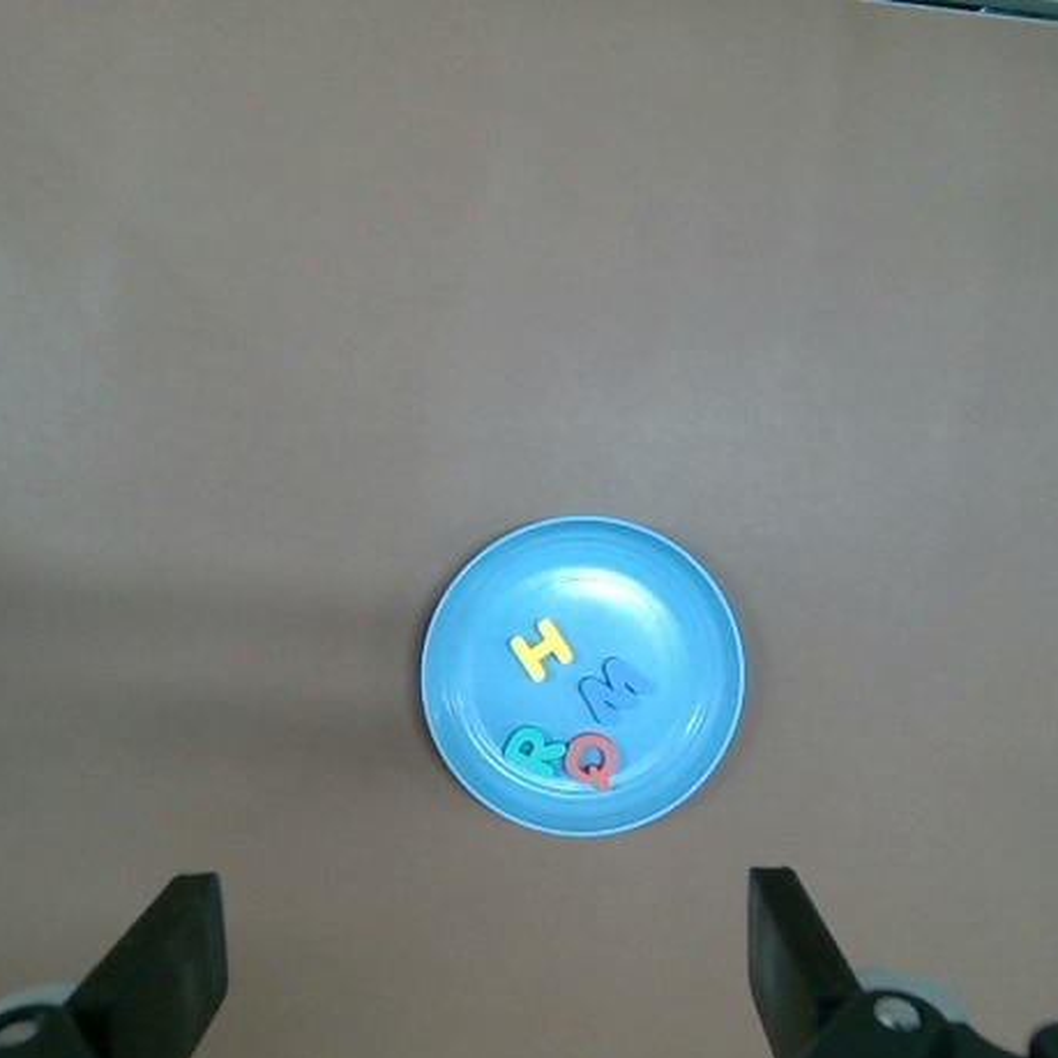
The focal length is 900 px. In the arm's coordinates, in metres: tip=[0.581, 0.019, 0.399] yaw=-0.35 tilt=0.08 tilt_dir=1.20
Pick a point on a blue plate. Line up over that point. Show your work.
Blue plate: at (584, 669)
Spot straight below the gripper: (523, 631)
Error right in the image ≈ 0.036 m
Error up in the image ≈ -0.024 m
Image right, in the arm's axes = (cos(yaw), sin(yaw)) = (cos(-0.35), sin(-0.35)) = (0.939, -0.343)
Image up, in the arm's axes = (-sin(yaw), cos(yaw)) = (0.343, 0.939)
Move = error right · image right + error up · image up = 0.036 · (0.939, -0.343) + (-0.024) · (0.343, 0.939) = (0.026, -0.035) m
Target = tip + move = (0.581, 0.019) + (0.026, -0.035) = (0.607, -0.016) m
Distance to move = √(0.026² + (-0.035)²) = 0.044 m
Already lined up (within 0.02 m)? 0.044 ≥ 0.02, so no
